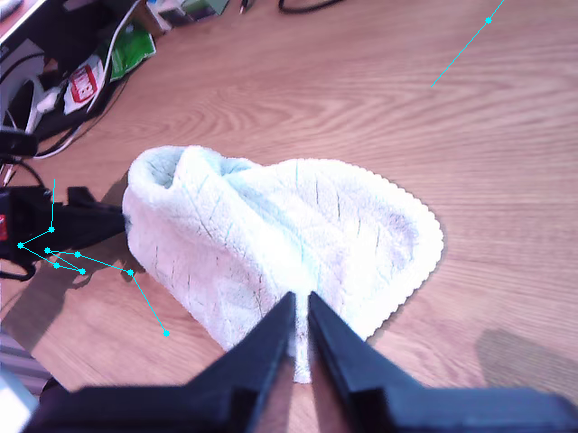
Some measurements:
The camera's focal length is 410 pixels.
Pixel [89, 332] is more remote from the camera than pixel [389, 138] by 9.7 cm.
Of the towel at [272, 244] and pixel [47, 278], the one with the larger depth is pixel [47, 278].
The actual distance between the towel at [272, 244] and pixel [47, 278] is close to 36.0 cm.
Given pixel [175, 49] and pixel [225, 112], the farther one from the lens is pixel [175, 49].
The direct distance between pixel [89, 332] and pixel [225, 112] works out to 24.5 cm.
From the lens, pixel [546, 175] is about 20.0 cm away.
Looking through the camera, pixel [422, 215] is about 22.1 cm away.
